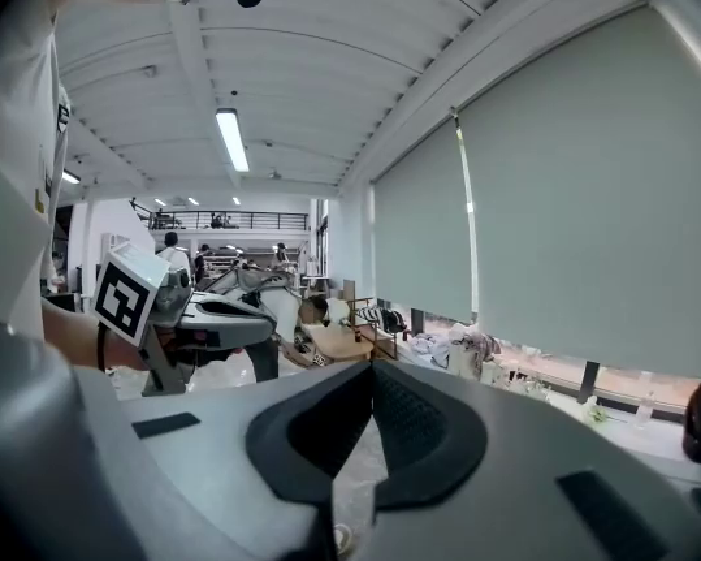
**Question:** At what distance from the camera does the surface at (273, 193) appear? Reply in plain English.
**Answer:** Approximately 3.59 m.

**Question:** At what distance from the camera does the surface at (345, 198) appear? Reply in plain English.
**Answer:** Approximately 3.70 m.

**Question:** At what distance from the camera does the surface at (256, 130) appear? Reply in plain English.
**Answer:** Approximately 2.03 m.

